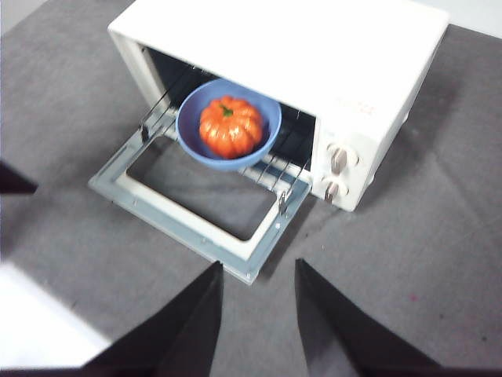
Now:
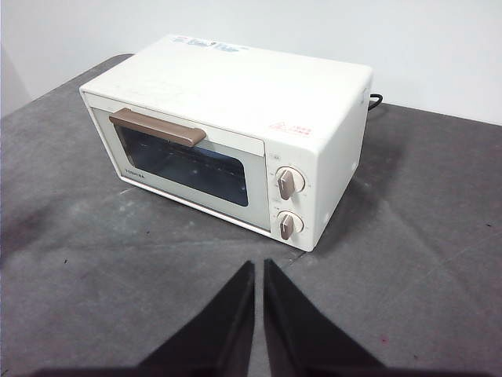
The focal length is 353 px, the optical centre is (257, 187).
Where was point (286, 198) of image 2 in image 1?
[337, 173]
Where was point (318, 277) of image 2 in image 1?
[355, 233]
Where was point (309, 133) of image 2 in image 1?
[371, 111]
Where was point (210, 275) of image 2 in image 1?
[251, 224]
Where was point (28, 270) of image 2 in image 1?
[78, 208]
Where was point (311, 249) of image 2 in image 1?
[352, 209]
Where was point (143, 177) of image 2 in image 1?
hidden
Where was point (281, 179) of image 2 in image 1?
[335, 159]
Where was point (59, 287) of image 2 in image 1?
[110, 227]
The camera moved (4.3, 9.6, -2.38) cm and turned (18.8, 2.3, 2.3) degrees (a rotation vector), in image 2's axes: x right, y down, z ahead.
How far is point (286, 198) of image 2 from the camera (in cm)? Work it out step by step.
In image 1: (337, 173)
Lens distortion: small
Corrected for the turn = (337, 173) rotated by (-18.8, -2.3, -2.3) degrees = (327, 288)
Shift in y = 288 - 198 = 90 px
Pixels from centre = 288 - 187 = 101 px
Depth = (focal length × move down - pixels from centre × move ahead) / shift = (353 × 9.6 - 101 × (-2.38)) / 90 = (3388.8 - (-240.38)) / 90 = 3629.18 / 90 = 40.3 cm
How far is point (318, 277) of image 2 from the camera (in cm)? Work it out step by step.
In image 1: (355, 233)
Lens distortion: small
Corrected for the turn = (355, 233) rotated by (-18.8, -2.3, -2.3) degrees = (353, 355)
Shift in y = 355 - 277 = 78 px
Pixels from centre = 355 - 187 = 168 px
Depth = (focal length × move down - pixels from centre × move ahead) / shift = (353 × 9.6 - 168 × (-2.38)) / 78 = (3388.8 - (-399.84)) / 78 = 3788.64 / 78 = 48.6 cm
